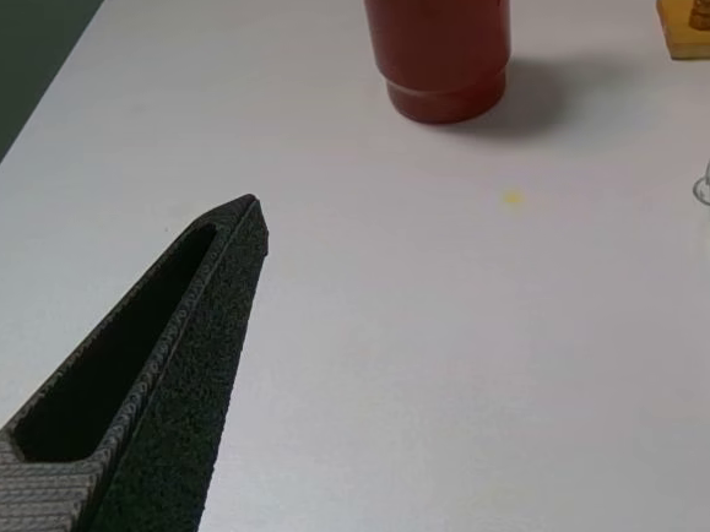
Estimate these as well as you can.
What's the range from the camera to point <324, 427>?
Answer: 33.3 centimeters
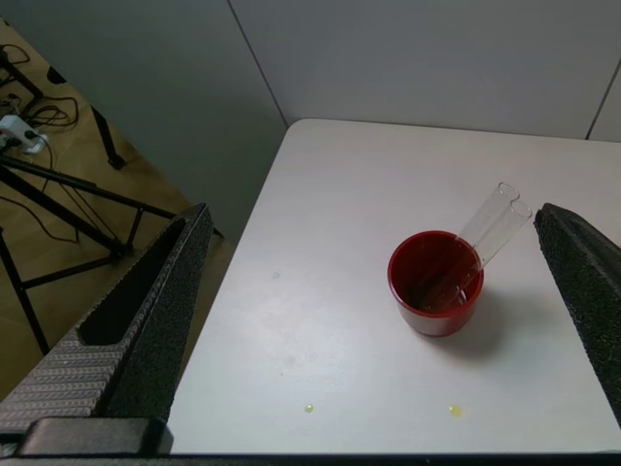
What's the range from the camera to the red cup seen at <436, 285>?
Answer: 41.1 centimeters
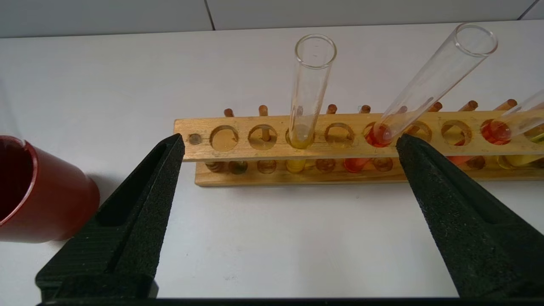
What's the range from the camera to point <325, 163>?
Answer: 28.4 centimeters
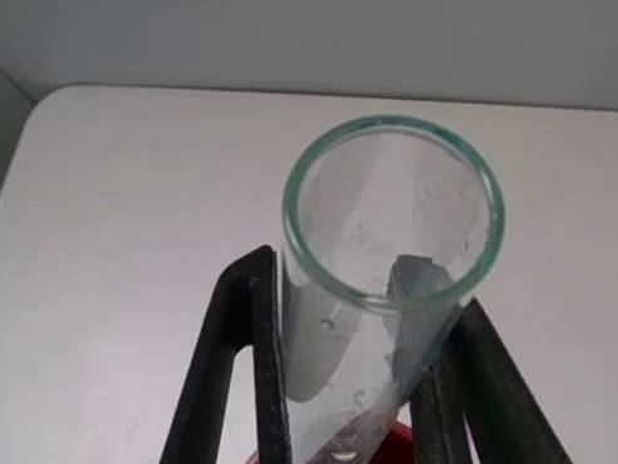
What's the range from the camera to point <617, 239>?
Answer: 36.2 centimeters
